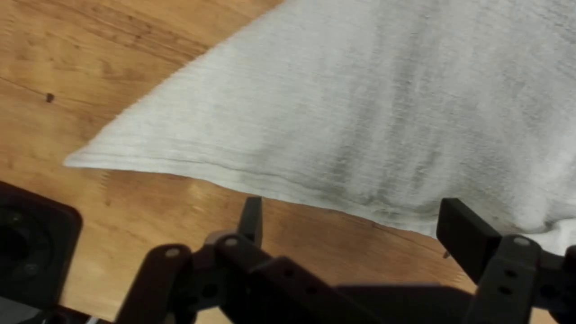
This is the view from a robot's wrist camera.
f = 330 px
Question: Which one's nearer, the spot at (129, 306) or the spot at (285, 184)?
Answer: Should be the spot at (129, 306).

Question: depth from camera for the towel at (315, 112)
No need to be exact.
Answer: Maybe 22 cm.

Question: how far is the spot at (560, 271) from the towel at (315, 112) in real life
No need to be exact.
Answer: I get 15 cm.

